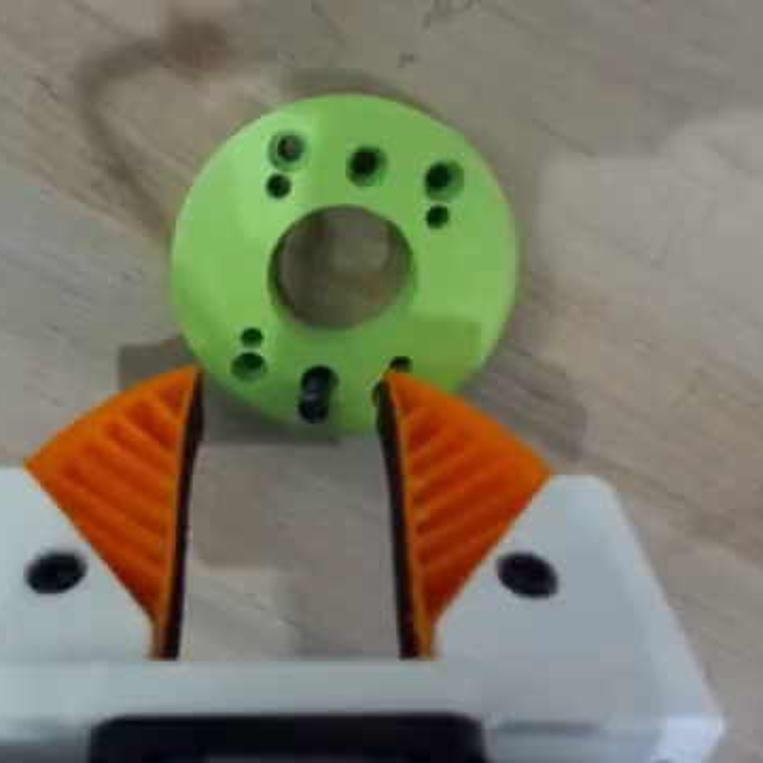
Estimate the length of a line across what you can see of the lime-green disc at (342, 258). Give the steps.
Physical size: about 8.8 cm
Endpoints: (185, 336), (497, 183)
Size in the image = sqrt((497 - 185)^2 + (336 - 183)^2) = 347 px
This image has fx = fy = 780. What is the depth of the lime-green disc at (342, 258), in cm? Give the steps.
Depth = focal length * physical size / size in the image = 780 * 8.8 / 347 = 19.8 cm
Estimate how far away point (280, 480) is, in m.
0.239
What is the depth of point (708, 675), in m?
0.253
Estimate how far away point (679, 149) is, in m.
0.203
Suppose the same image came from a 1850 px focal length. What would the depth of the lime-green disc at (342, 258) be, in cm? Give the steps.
Depth = focal length * physical size / size in the image = 1850 * 8.8 / 347 = 46.9 cm
